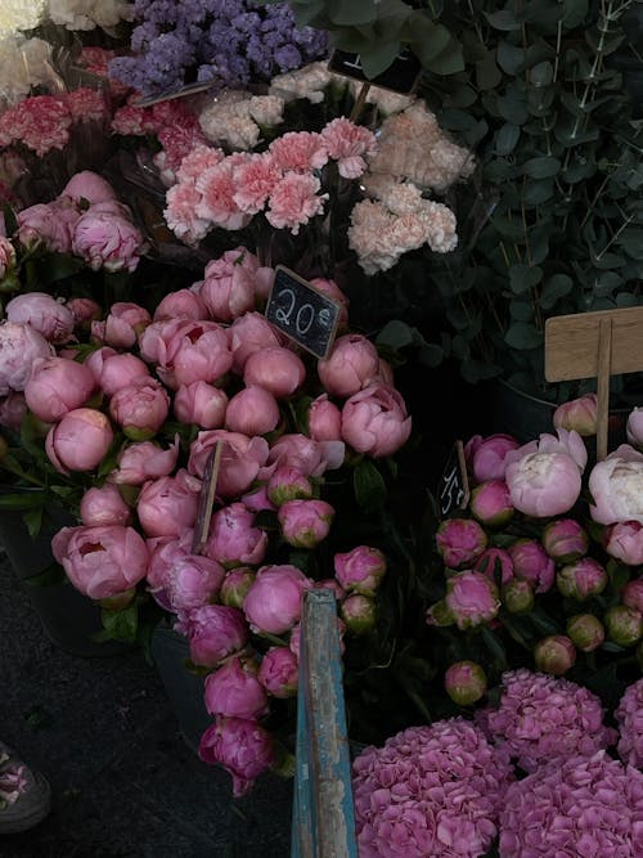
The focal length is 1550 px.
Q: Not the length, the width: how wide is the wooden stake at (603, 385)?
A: 1 centimetre
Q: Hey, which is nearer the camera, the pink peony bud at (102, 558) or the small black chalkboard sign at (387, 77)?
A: the pink peony bud
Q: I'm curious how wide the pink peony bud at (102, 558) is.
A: 9 centimetres
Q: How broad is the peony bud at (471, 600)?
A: 5 centimetres
